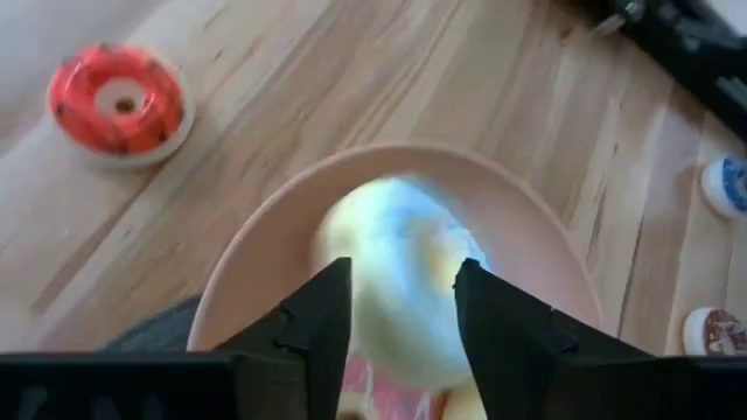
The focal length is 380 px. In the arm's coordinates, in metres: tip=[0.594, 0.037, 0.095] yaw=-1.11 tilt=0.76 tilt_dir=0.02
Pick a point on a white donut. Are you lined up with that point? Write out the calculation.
White donut: at (402, 268)
Going straight down, the gripper lands at: (383, 288)
Gap right in the image ~ 0.007 m
Gap up in the image ~ 0.007 m
Image right, in the arm's axes = (cos(yaw), sin(yaw)) = (cos(-1.11), sin(-1.11)) = (0.445, -0.896)
Image up, in the arm's axes = (-sin(yaw), cos(yaw)) = (0.896, 0.445)
Move = gap right * image right + gap up * image up = 0.007 * (0.445, -0.896) + 0.007 * (0.896, 0.445) = (0.009, -0.003) m
New position = tip + move = (0.594, 0.037) + (0.009, -0.003) = (0.603, 0.034) m
Distance to move = sqrt(0.009**2 + (-0.003)**2) = 0.009 m
Lined up (within 0.02 m)? 0.009 < 0.02, so yes
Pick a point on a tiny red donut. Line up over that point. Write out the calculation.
Tiny red donut: at (117, 99)
Going straight down, the gripper lands at: (383, 288)
Gap right in the image ~ -0.097 m
Gap up in the image ~ 0.070 m
Image right, in the arm's axes = (cos(yaw), sin(yaw)) = (cos(-1.11), sin(-1.11)) = (0.445, -0.896)
Image up, in the arm's axes = (-sin(yaw), cos(yaw)) = (0.896, 0.445)
Move = gap right * image right + gap up * image up = -0.097 * (0.445, -0.896) + 0.070 * (0.896, 0.445) = (0.020, 0.118) m
New position = tip + move = (0.594, 0.037) + (0.020, 0.118) = (0.614, 0.155) m
Distance to move = sqrt(0.020**2 + 0.118**2) = 0.120 m
Lined up before the move (within 0.02 m)? 0.120 >= 0.02, so no
